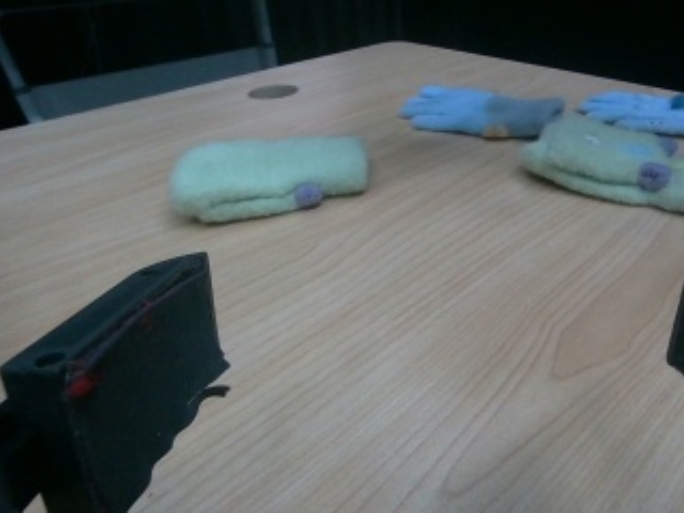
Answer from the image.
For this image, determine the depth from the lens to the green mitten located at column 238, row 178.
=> 25.6 cm
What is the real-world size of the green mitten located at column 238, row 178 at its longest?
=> 10.7 cm
